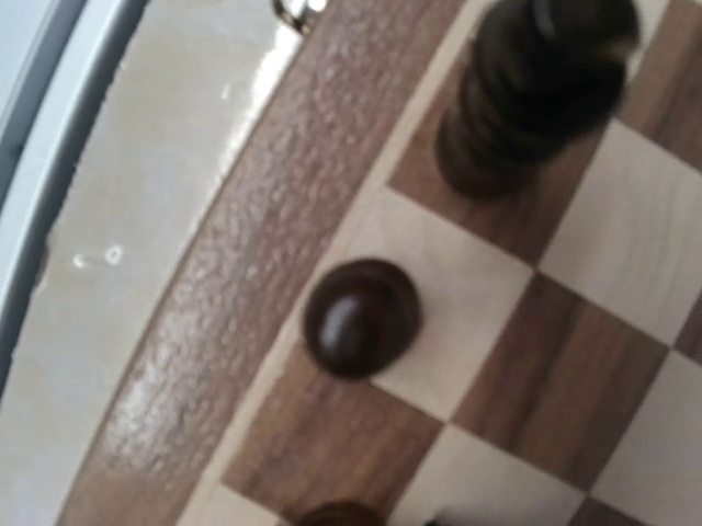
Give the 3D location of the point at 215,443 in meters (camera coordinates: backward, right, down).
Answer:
(-0.097, -0.023, 0.032)

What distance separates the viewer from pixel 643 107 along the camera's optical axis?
0.300 feet

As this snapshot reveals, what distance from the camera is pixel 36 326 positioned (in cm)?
12.5

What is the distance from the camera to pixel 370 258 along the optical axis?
93mm

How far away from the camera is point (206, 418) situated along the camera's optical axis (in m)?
0.097

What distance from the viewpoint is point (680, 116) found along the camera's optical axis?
0.091 m

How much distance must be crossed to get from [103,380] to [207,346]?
4.4 cm

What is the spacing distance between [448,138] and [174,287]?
53 millimetres

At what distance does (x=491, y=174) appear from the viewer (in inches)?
3.00

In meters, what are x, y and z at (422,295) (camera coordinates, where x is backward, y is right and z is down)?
(-0.094, 0.013, 0.005)

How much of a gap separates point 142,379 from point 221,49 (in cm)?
7.4

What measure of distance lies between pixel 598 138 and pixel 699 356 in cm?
4.4

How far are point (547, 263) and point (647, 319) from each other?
0.070ft

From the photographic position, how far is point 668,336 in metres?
0.091

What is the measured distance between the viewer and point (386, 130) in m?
0.094

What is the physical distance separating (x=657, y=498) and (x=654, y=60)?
0.081 m

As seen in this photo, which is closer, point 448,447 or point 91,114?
point 448,447

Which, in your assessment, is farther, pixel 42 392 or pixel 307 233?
pixel 42 392

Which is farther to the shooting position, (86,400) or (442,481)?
(86,400)

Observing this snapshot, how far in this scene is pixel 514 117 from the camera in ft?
0.164

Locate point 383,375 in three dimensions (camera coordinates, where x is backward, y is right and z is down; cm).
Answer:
(-9.5, 0.6, 1.9)
